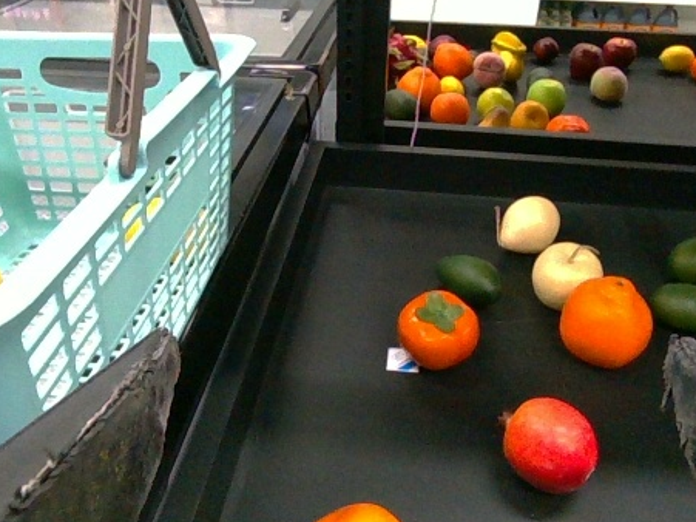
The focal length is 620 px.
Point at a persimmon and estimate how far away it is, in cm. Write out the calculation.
Pixel: (437, 329)
Endpoints: (413, 297), (464, 360)
Span in the image = sqrt((464 - 413)**2 + (360 - 297)**2) = 81 px
Real span ~ 8.5 cm
Depth = focal length * real span / span in the image = 620 * 8.5 / 81 = 65.1 cm
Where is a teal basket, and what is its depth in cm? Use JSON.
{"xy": [59, 155], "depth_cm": 55.2}
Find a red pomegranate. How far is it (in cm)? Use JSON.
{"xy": [550, 445], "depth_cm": 51.3}
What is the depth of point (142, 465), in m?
0.088
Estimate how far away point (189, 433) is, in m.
0.489
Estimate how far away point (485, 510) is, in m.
0.528
